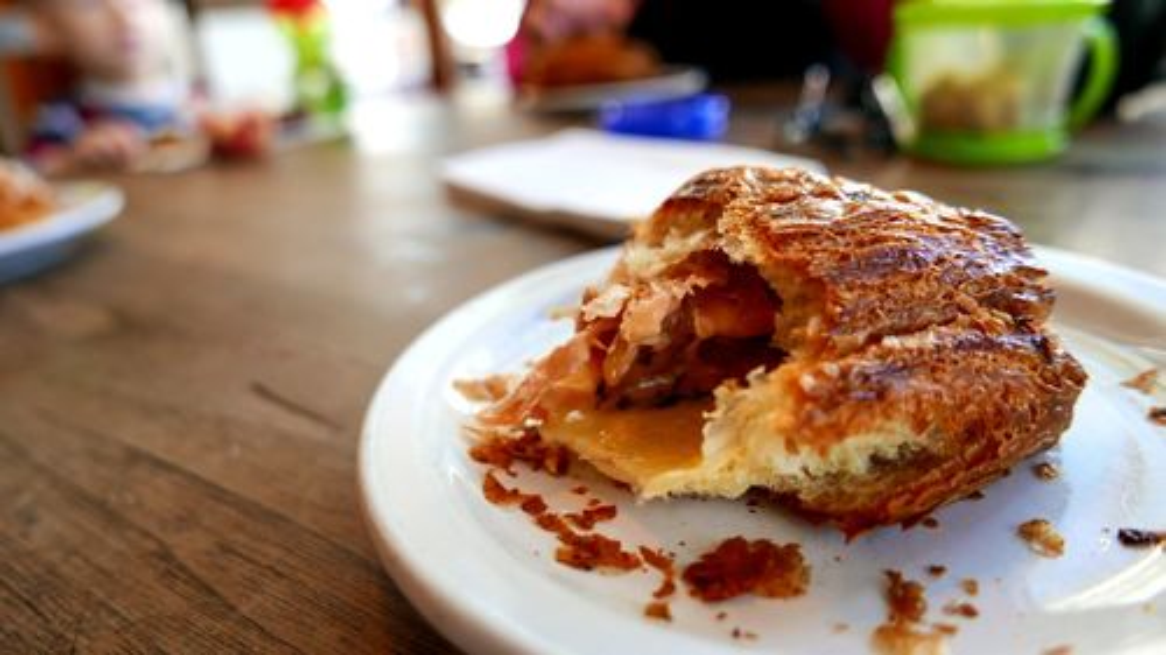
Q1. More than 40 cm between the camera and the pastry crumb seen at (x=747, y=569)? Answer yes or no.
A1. No.

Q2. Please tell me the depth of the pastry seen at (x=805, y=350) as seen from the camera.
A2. 17.3 cm.

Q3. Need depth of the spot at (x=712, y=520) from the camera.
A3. 17.3 cm.

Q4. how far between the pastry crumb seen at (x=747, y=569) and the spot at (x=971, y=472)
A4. 4.1 cm.

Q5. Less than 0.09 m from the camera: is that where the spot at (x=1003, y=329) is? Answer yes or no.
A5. No.

